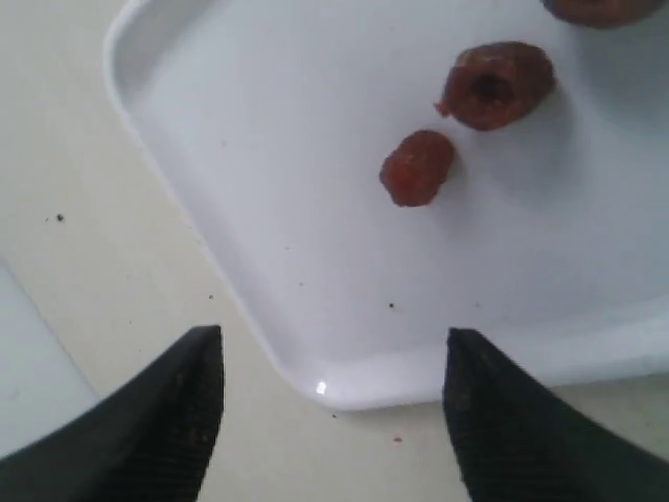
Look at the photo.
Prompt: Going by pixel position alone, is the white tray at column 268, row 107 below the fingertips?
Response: no

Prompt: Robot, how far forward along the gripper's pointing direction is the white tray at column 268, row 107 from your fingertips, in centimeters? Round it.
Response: around 10 cm

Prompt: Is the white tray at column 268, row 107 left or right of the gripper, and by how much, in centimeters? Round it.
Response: 3 cm left

